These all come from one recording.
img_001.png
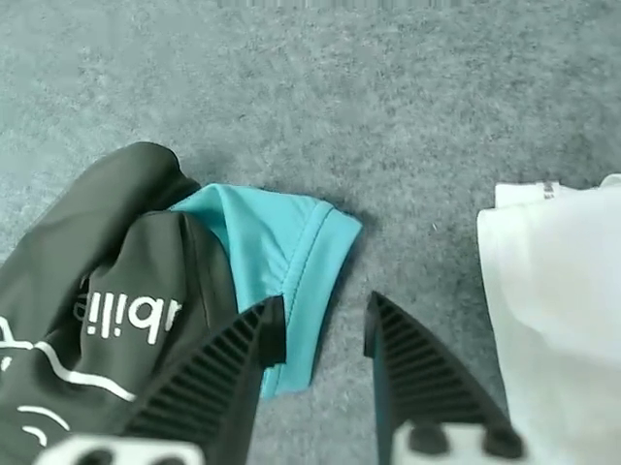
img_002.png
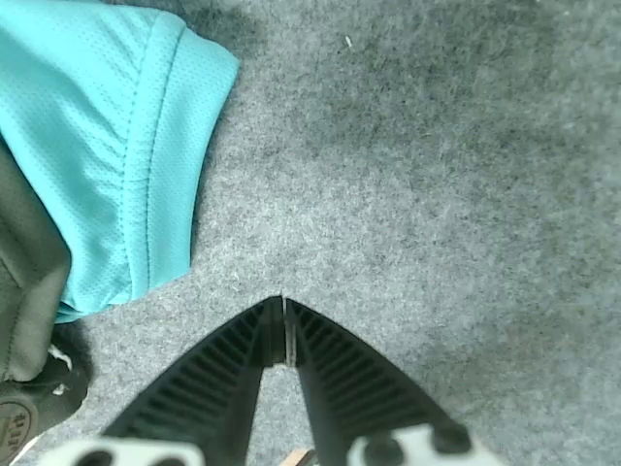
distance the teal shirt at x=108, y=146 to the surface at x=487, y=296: 0.159 m
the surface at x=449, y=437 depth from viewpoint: 0.076 m
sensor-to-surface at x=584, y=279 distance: 0.189 m
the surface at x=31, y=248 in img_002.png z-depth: 0.126 m
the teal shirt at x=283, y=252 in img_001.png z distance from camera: 0.220 m
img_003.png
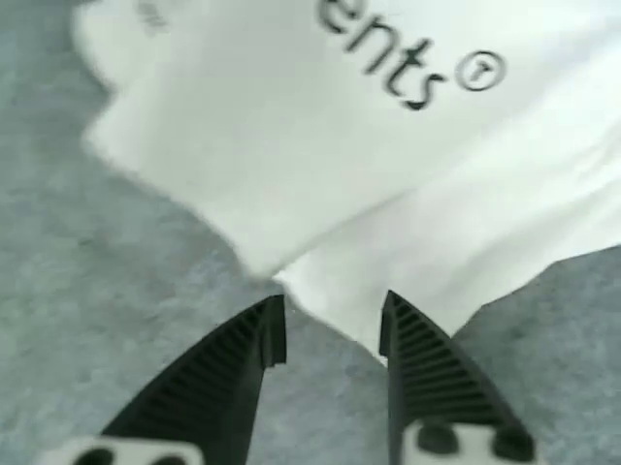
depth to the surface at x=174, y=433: 0.080 m
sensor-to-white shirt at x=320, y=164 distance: 0.141 m
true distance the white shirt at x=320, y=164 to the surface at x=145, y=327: 0.101 m
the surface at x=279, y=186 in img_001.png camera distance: 0.274 m
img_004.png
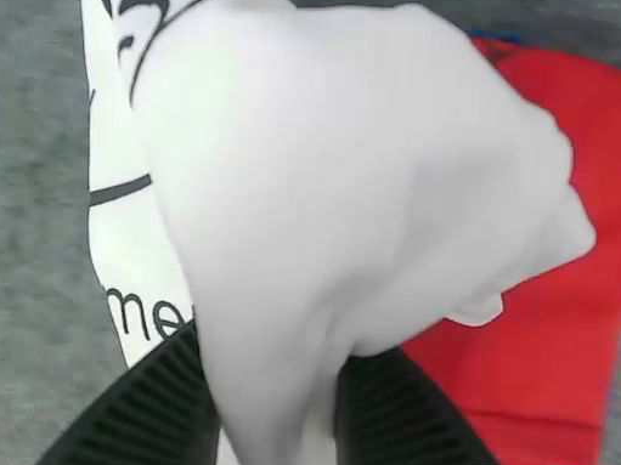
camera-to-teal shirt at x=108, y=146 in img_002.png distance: 0.131 m
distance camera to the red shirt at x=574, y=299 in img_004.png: 0.212 m
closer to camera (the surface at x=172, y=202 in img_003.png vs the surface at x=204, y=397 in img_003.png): the surface at x=204, y=397 in img_003.png
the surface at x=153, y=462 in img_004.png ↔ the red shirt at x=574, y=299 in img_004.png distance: 0.179 m
